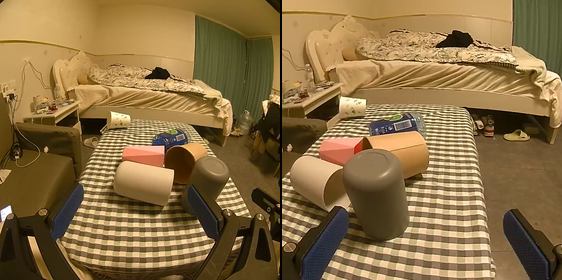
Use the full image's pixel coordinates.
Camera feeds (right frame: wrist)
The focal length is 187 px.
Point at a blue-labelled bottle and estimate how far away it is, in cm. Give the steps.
Pixel: (396, 126)
Opposite edges: (369, 123), (424, 123)
Span in pixels = 424 − 369 = 55 px
Real span ≈ 11.1 cm
Depth = focal length × real span ÷ span in pixels = 187 × 11.1 ÷ 55 = 37.7 cm
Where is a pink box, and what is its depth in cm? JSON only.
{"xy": [336, 150], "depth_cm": 30.0}
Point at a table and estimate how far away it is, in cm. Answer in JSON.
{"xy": [433, 257], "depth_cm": 19.8}
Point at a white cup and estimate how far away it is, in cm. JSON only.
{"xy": [317, 181], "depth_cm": 21.7}
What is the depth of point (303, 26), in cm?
100.9
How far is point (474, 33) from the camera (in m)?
2.195
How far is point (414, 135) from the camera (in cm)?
29.1
